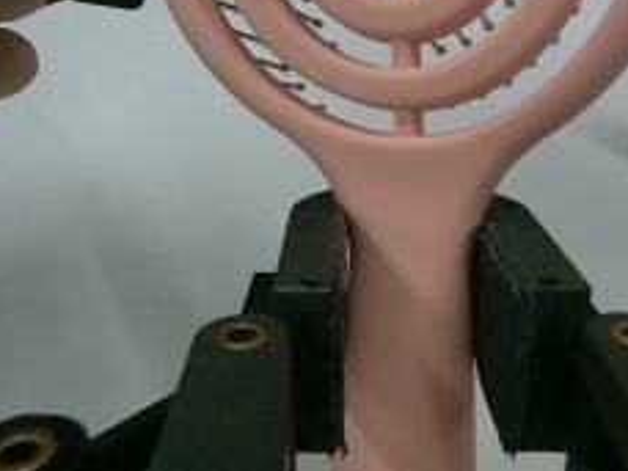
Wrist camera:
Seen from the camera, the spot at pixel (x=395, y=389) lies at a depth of 0.08 m.
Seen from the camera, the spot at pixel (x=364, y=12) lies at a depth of 0.07 m.
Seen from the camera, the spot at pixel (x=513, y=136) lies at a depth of 0.07 m.
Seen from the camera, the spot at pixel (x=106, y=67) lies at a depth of 0.38 m.
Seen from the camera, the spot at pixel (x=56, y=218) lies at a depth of 0.29 m.
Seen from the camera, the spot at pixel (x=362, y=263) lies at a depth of 0.08 m.
